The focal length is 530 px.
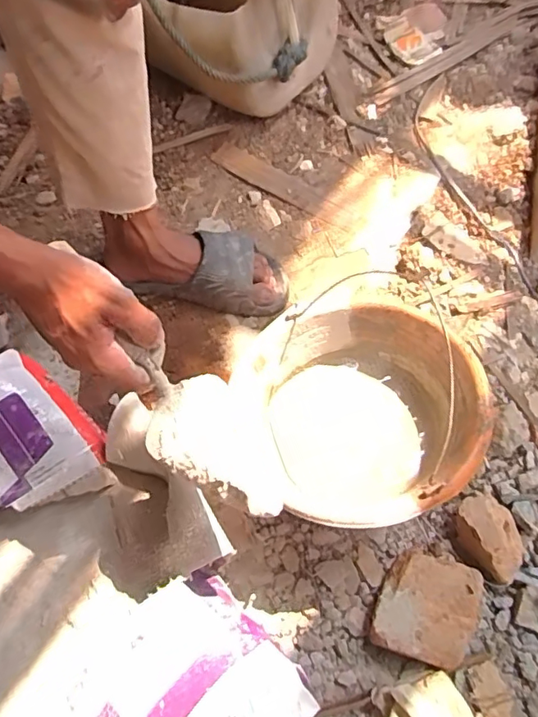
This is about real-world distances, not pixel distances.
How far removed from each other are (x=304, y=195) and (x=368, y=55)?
1.283ft

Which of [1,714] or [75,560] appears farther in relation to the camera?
[75,560]

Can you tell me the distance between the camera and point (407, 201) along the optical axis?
86.4 cm

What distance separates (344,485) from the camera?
550 mm

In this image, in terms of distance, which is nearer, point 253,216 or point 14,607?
point 14,607

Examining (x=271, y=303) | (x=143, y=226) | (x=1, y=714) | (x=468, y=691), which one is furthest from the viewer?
(x=271, y=303)

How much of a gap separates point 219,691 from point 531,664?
1.159 ft

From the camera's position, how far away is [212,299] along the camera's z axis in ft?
2.478

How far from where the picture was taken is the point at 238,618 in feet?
1.580

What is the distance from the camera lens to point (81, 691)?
453 mm

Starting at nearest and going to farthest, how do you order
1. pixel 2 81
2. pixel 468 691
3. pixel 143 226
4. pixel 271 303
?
pixel 468 691 < pixel 143 226 < pixel 271 303 < pixel 2 81

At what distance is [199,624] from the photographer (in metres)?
0.467

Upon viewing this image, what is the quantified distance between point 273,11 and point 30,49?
45.8 cm

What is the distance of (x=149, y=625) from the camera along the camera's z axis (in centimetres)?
47.0

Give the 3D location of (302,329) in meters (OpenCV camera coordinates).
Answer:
(0.037, -0.032, 0.586)

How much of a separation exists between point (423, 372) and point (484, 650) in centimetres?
30.5

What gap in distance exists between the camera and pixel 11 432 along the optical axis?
57.0 cm

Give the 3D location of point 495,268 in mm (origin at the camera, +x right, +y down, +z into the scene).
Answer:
(351, -139, 822)

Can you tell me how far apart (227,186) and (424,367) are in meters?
0.474

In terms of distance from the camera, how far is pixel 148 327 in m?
0.405

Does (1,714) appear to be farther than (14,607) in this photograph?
No

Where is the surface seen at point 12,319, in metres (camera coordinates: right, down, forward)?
(-0.360, -0.055, 0.746)

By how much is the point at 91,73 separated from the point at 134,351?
0.292 m
